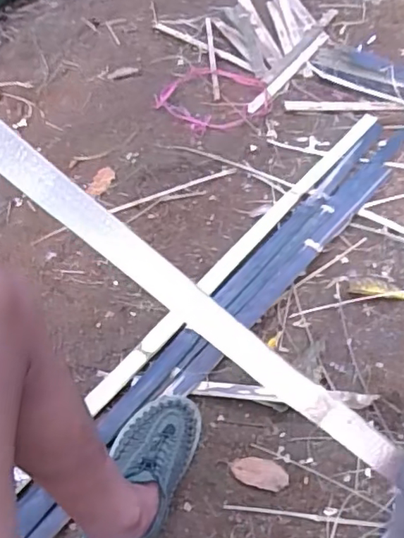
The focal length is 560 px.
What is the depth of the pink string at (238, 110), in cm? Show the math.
Edge pixels: (155, 101), (269, 101)
Actual span ≈ 28.3 cm
Span in pixels = 269 - 155 = 114 px
Distance from the camera = focal length × actual span / span in pixels = 560 × 28.3 / 114 = 139.0 cm
